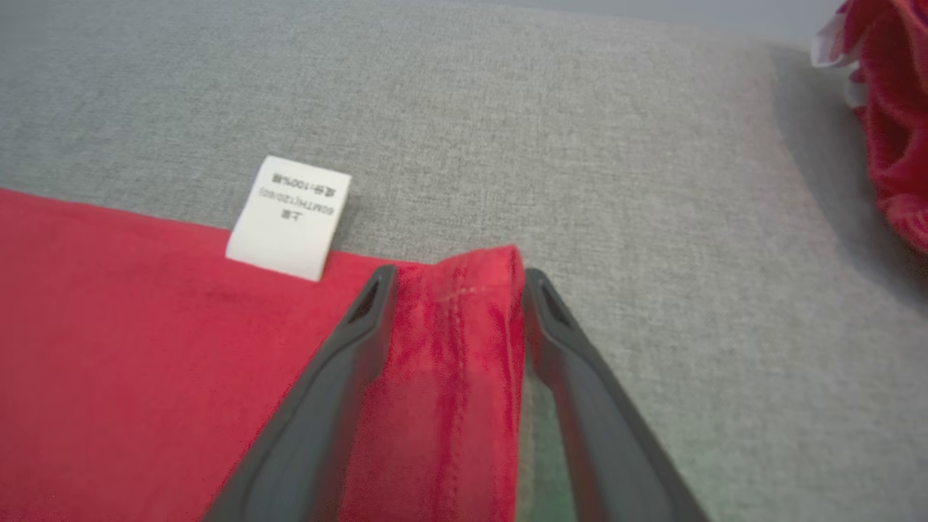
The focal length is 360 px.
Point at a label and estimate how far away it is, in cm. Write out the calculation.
Position in the image: (294, 204)
Edges: (271, 269), (304, 164)
Size in the image = √((304 - 271)² + (269 - 164)²) = 110 px
Real size ≈ 3.0 cm
Distance = focal length · real size / size in the image = 360 · 3.0 / 110 = 9.8 cm
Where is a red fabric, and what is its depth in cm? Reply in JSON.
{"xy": [162, 338], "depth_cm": 8.8}
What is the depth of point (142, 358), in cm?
8.5
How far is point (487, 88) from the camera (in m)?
0.147
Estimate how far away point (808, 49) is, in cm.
17.9
